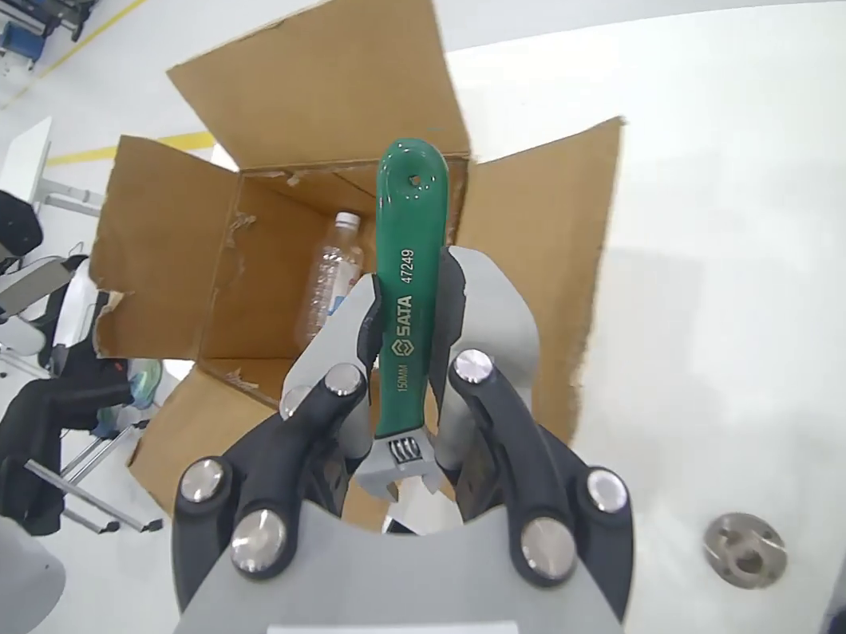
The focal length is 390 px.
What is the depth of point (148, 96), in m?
2.547
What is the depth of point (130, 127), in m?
2.617
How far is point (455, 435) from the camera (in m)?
0.087
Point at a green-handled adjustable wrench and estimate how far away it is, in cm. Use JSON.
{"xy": [408, 273], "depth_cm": 12.1}
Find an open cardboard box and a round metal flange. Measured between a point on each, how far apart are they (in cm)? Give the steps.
Open cardboard box: pixel (154, 252), depth ~ 39.6 cm
Round metal flange: pixel (745, 551), depth ~ 26.3 cm
Offset in the image plane ~ 57.2 cm
Depth offset = 39.6 - 26.3 = 13.3 cm
Straight-line distance = sqrt(offset in the image plane**2 + depth offset**2) = sqrt(57.2**2 + 13.3**2) = 58.7 cm
